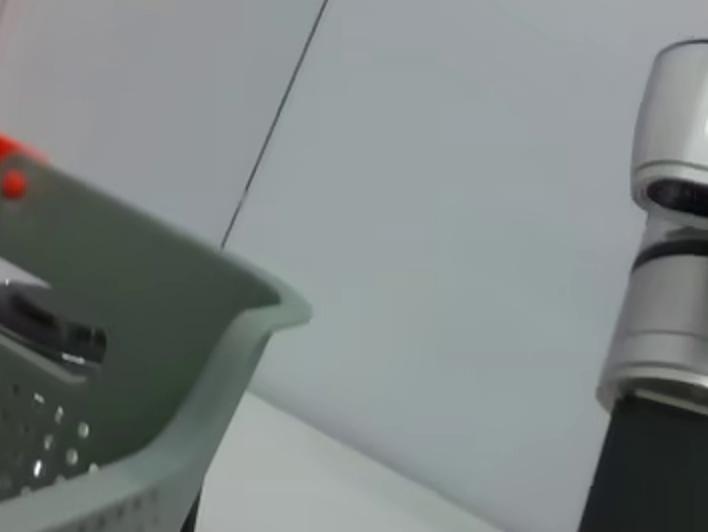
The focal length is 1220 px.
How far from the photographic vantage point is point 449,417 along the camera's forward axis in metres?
0.904

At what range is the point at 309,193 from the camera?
0.938 metres

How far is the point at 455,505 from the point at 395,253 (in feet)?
0.630

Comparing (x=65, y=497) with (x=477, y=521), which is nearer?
(x=65, y=497)

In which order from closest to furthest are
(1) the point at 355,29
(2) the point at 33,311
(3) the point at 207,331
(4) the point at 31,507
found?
1. (4) the point at 31,507
2. (3) the point at 207,331
3. (2) the point at 33,311
4. (1) the point at 355,29

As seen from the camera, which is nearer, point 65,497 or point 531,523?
point 65,497

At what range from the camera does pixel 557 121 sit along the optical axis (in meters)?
0.871

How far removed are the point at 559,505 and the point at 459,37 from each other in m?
0.344

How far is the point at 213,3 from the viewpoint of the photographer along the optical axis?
3.109 feet

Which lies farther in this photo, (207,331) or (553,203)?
(553,203)

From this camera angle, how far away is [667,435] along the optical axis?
407mm

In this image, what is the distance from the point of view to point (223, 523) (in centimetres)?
67.4

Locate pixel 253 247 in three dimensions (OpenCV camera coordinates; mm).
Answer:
(-79, -15, 956)

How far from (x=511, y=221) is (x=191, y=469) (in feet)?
1.999

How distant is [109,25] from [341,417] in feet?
1.187

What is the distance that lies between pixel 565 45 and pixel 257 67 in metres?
0.231

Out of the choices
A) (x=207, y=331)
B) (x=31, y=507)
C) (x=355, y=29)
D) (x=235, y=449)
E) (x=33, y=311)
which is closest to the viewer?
(x=31, y=507)

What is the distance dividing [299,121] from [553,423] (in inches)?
11.66

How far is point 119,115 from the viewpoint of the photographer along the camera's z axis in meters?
0.980

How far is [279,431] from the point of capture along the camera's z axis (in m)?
0.886

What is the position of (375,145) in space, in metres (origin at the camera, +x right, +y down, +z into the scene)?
(0.015, -0.090, 0.918)

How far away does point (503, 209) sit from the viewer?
34.87 inches

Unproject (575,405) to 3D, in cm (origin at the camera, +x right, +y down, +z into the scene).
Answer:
(15.7, 9.9, 87.1)
